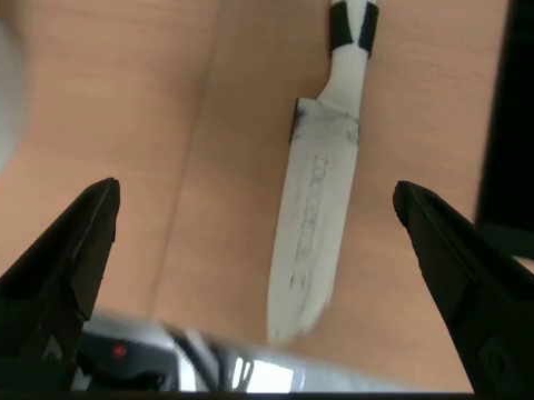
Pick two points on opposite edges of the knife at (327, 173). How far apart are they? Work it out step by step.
Physical size ≈ 4.2 cm
Endpoints: (288, 167), (352, 177)
Size in the image = √((352 − 288)² + (177 − 167)²) = 65 px
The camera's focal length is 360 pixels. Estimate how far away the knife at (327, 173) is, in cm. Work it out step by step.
Distance from the camera = focal length × physical size / size in the image = 360 × 4.2 / 65 = 23.3 cm
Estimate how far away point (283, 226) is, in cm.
22.6
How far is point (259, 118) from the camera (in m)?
0.25
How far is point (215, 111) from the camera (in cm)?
25.1
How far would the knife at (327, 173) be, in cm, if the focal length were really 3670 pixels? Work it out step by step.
Distance from the camera = focal length × physical size / size in the image = 3670 × 4.2 / 65 = 237.1 cm
